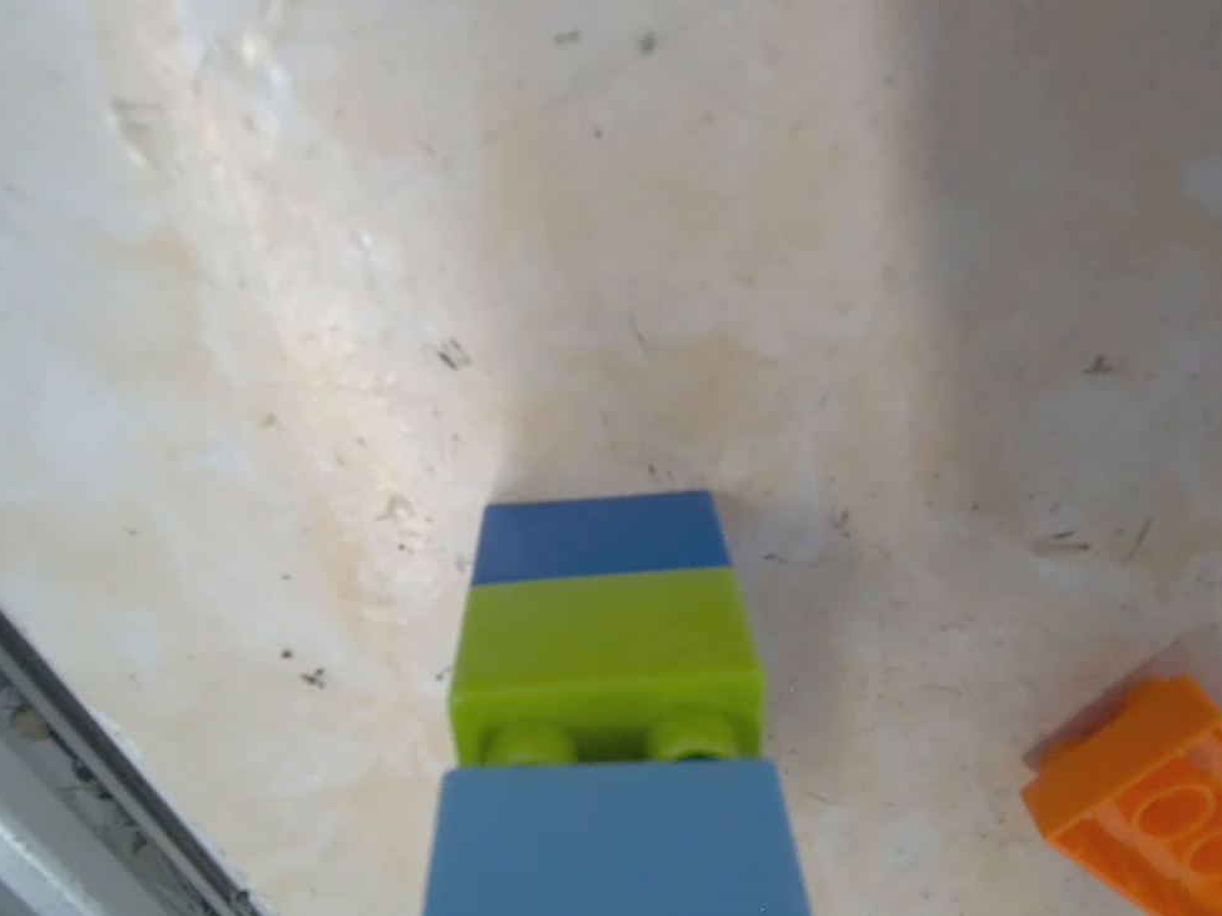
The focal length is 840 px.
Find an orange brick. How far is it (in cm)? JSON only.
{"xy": [1159, 802], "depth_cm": 13.9}
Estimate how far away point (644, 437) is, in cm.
11.0
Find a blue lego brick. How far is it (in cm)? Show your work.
Position in the image: (658, 531)
Endpoints: (478, 545), (720, 527)
Span in the image = sqrt((720 - 478)^2 + (545 - 527)^2) = 243 px
Physical span ≈ 3.0 cm
Depth = focal length * physical span / span in the image = 840 * 3.0 / 243 = 10.4 cm
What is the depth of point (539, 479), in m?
0.113
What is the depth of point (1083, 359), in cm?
10.8
